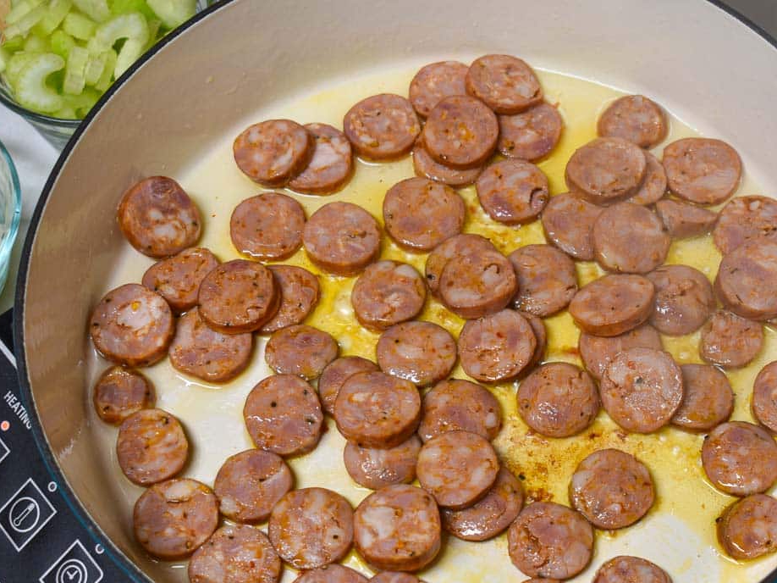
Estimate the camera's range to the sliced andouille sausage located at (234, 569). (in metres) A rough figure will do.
0.47
